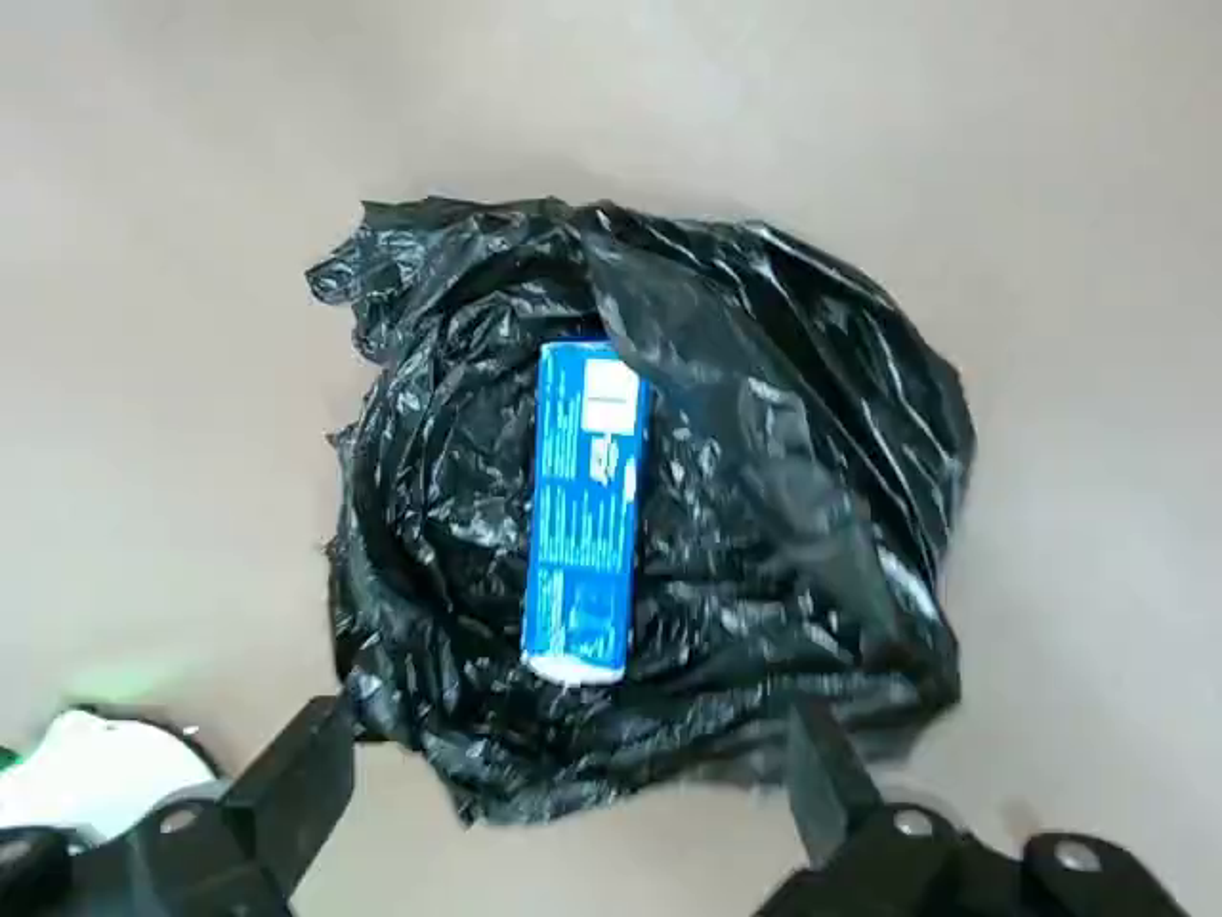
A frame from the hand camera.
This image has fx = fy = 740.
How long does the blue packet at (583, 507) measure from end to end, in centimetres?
Around 19.0 cm
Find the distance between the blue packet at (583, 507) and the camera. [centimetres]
Around 38.1 cm
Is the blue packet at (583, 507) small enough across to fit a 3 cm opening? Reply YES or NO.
NO
